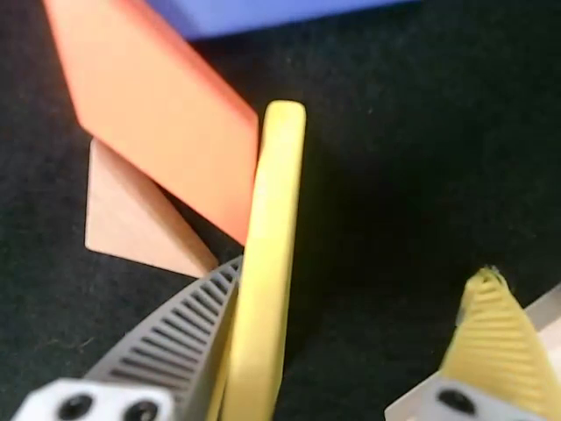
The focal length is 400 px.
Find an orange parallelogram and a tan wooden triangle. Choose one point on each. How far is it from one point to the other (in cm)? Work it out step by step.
Orange parallelogram: at (150, 114), depth ≈ 7.9 cm
Tan wooden triangle: at (131, 224), depth ≈ 10.2 cm
Difference in the image plane ≈ 2.6 cm
Depth difference = 10.2 − 7.9 = 2.3 cm
Total distance = √(difference in the image plane² + depth difference²) = √(2.6² + 2.3²) = 3.5 cm
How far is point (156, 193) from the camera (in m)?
0.102
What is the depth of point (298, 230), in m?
0.106
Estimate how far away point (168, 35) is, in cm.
7.5
